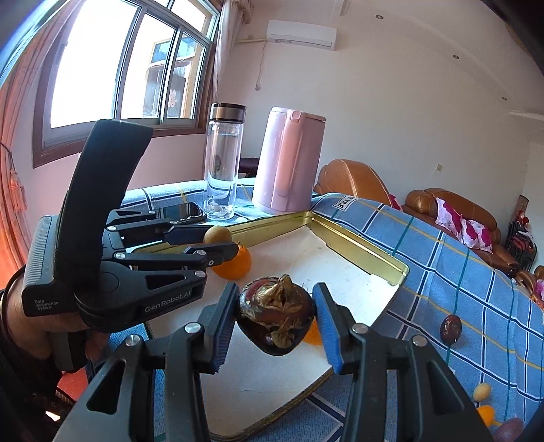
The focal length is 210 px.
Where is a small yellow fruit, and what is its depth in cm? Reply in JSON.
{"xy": [218, 234], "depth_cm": 18.6}
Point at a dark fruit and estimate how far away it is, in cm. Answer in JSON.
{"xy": [274, 315], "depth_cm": 9.5}
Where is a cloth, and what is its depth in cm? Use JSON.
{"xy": [439, 269], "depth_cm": 29.5}
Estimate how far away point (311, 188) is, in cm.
45.3
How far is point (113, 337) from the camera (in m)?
0.130
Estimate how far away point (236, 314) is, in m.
0.102
